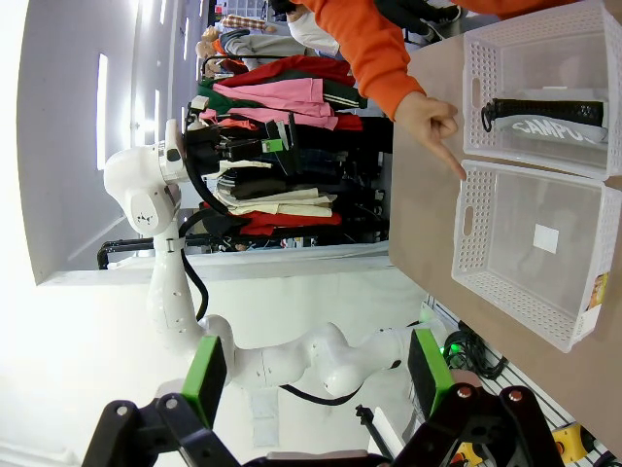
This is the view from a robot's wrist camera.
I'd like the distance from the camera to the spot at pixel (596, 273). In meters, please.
about 0.306 m
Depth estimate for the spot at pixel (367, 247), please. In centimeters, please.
about 248.8 cm
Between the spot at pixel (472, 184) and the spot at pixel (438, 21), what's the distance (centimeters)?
about 186.8 cm
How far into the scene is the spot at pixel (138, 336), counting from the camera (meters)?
about 1.866 m
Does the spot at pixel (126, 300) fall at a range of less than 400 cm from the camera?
yes
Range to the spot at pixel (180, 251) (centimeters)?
about 69.6 cm
